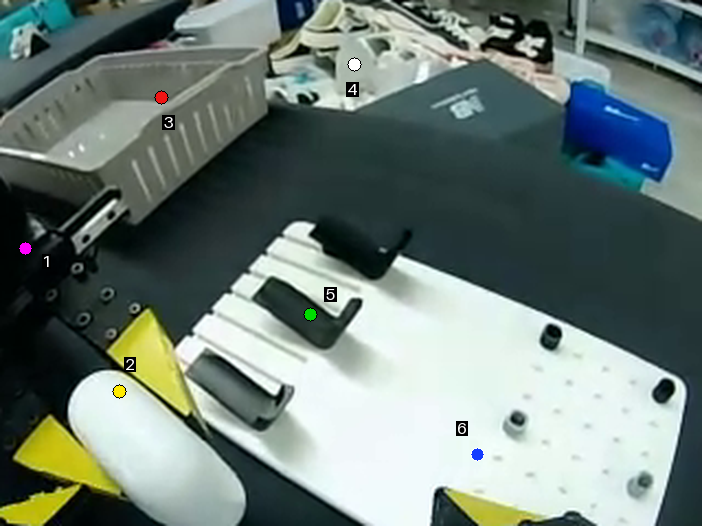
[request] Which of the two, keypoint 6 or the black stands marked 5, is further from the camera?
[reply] the black stands marked 5
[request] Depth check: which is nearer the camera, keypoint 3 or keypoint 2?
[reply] keypoint 2
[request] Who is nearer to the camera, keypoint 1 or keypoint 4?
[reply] keypoint 1
